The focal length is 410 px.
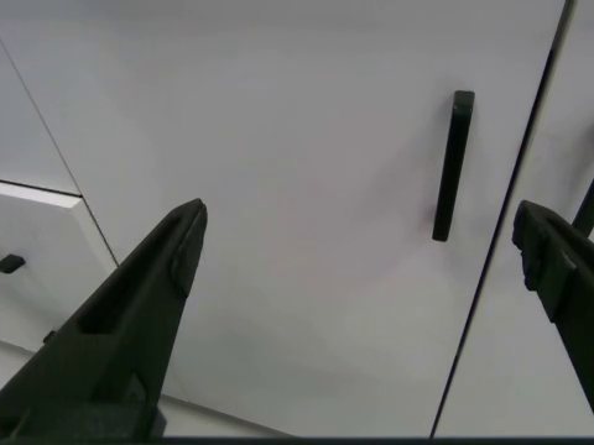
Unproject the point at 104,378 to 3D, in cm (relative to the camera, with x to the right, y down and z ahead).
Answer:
(-3.2, 2.6, 7.0)

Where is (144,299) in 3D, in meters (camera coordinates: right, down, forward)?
(-0.031, 0.016, 0.085)

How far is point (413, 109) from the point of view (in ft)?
0.781

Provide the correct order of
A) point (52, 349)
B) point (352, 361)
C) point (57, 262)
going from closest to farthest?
point (52, 349) < point (352, 361) < point (57, 262)

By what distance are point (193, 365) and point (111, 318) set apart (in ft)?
1.845

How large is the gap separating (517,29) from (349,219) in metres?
0.168

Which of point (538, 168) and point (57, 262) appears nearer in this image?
point (538, 168)

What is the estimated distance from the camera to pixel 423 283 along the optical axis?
1.079ft

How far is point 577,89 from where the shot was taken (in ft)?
0.673

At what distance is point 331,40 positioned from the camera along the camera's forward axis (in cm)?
23.1

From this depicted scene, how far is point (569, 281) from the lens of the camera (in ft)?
0.291

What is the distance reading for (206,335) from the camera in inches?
20.69

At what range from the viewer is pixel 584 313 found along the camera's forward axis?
0.274 feet

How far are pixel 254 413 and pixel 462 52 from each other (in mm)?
600

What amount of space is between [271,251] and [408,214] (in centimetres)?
13.6

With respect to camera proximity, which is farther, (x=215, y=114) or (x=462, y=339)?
(x=462, y=339)

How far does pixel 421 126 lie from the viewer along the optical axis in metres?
0.243

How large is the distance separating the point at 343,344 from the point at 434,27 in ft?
1.053

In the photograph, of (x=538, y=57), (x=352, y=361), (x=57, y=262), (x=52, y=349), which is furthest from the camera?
(x=57, y=262)

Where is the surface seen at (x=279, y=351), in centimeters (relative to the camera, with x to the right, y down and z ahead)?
(-2.1, 15.4, 48.3)

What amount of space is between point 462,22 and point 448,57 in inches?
0.72

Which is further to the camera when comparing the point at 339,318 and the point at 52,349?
the point at 339,318

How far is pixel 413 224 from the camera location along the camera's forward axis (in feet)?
0.961
